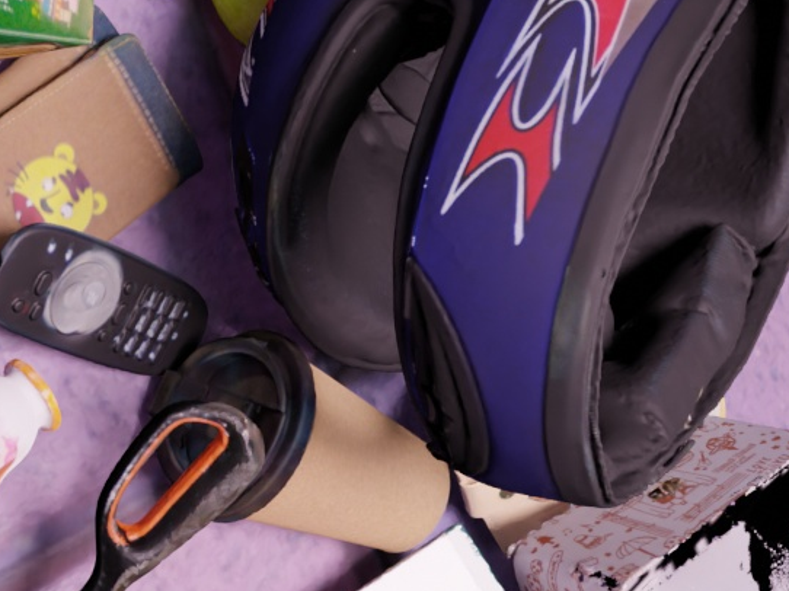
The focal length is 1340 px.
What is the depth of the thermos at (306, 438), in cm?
64.9
